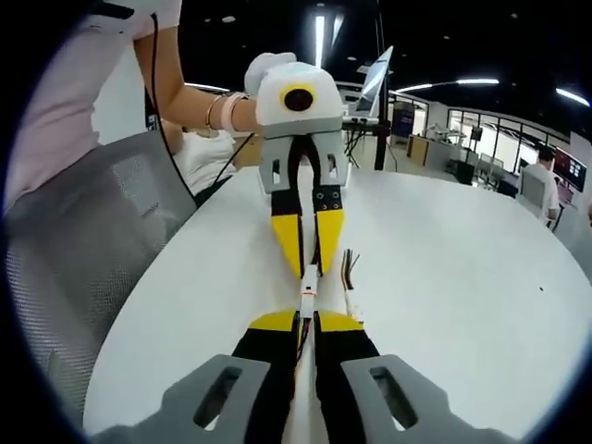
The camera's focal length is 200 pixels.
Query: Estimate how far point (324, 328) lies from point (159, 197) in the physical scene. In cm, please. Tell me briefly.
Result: A straight line from point (159, 197) to point (324, 328) would be 29.2 centimeters long.
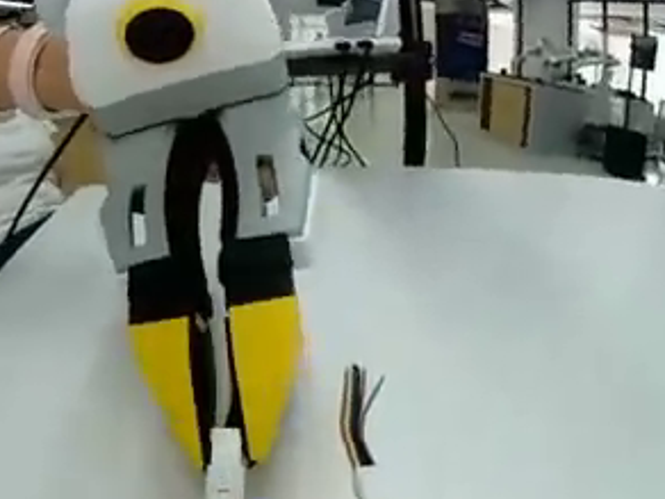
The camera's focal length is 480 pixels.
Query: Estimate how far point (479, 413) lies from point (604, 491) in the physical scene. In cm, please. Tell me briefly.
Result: A straight line from point (604, 491) to point (479, 413) would be 6.9 centimeters long.
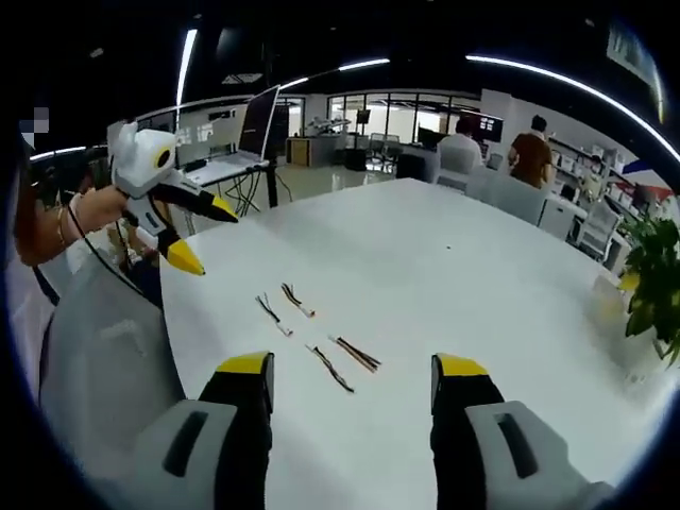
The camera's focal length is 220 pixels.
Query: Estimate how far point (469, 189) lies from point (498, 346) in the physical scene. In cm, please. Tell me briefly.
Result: A straight line from point (498, 346) to point (469, 189) would be 114.4 centimeters long.
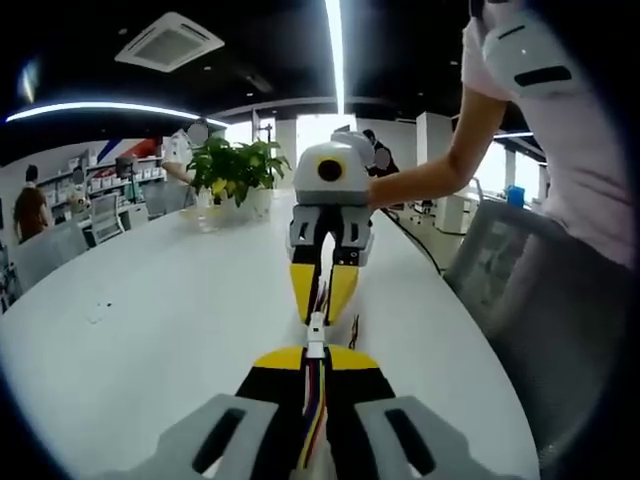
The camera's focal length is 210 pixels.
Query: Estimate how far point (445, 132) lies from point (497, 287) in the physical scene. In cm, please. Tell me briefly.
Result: A straight line from point (497, 287) to point (445, 132) would be 516.5 centimeters long.
